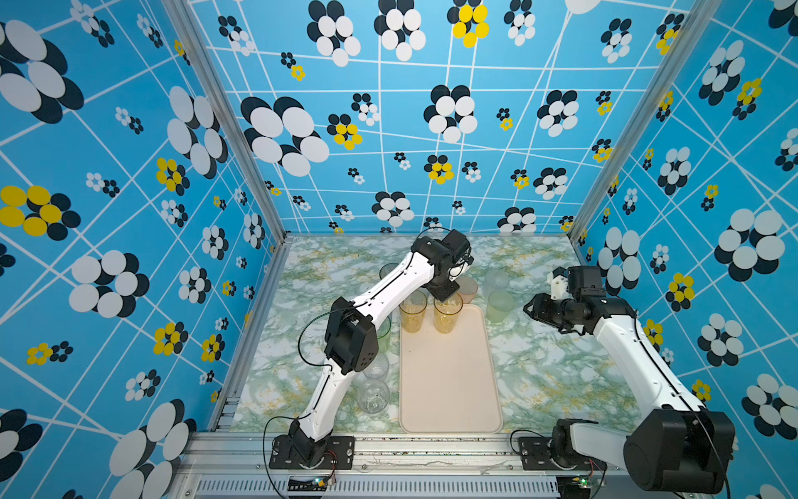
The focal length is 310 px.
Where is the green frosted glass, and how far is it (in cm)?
(496, 313), 99.2 cm
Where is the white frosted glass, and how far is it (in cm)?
(496, 279), 103.1 cm
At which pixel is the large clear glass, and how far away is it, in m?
(373, 395), 0.838 m
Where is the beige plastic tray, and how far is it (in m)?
(445, 383), 0.849 m
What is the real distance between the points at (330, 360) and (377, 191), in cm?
69.6
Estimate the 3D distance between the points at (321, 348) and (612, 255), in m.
1.005
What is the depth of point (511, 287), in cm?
107.1
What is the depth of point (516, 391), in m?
0.847
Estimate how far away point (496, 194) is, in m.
1.132
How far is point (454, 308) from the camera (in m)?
0.933
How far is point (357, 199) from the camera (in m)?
1.143
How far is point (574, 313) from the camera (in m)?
0.633
